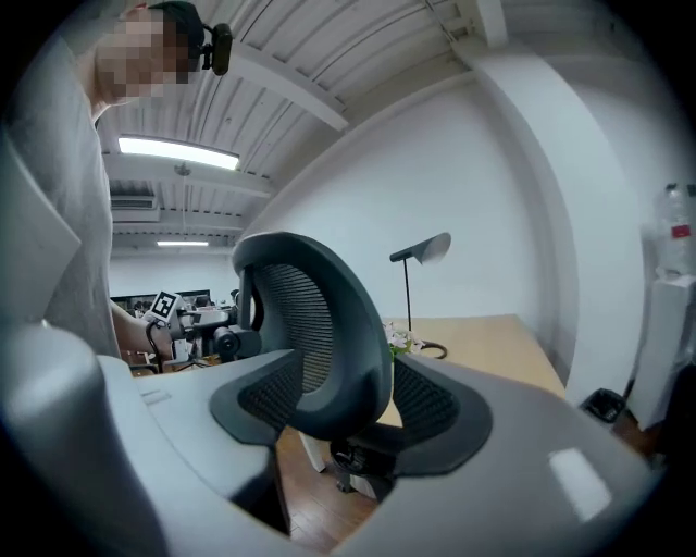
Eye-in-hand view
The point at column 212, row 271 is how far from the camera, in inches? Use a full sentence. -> From the lens, the point at column 212, row 271 is about 150.8 in away.
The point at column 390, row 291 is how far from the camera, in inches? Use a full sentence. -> From the lens, the point at column 390, row 291 is about 52.2 in away.
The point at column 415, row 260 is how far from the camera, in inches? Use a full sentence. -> From the lens, the point at column 415, row 260 is about 46.6 in away.
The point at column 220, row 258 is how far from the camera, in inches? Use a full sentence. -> From the lens, the point at column 220, row 258 is about 157.7 in away.
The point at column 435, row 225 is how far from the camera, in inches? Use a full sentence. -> From the lens, the point at column 435, row 225 is about 42.3 in away.
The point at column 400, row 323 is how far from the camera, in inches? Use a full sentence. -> From the lens, the point at column 400, row 323 is about 43.5 in away.
